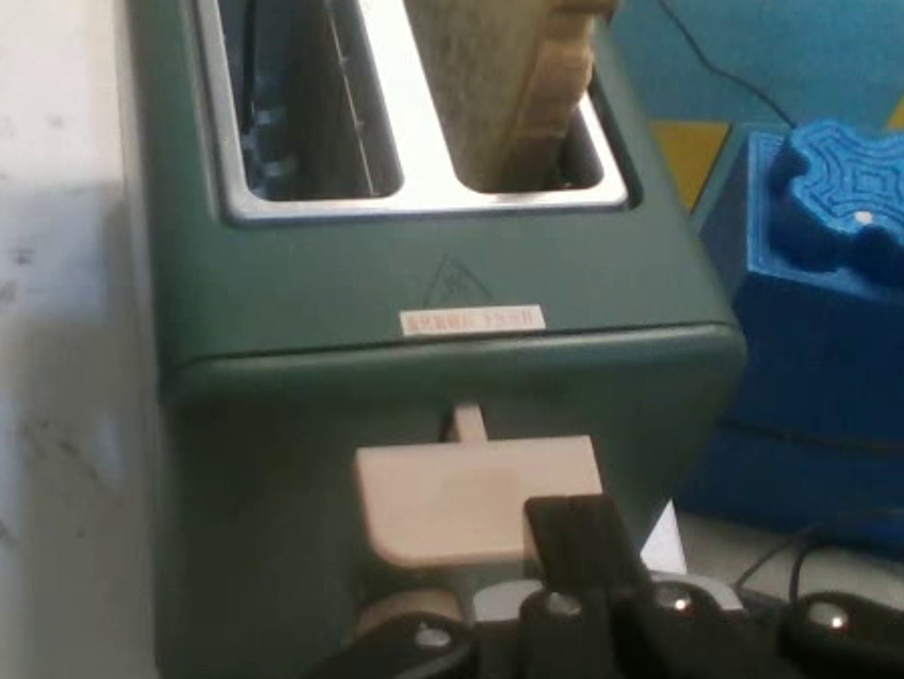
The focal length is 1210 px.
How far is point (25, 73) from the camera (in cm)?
51.4
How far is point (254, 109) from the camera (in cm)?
40.7
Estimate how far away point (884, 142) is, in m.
0.88
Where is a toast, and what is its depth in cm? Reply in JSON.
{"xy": [510, 27], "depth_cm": 29.5}
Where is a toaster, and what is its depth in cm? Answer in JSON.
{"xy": [437, 347], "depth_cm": 24.8}
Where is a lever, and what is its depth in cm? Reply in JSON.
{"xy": [468, 496], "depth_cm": 24.6}
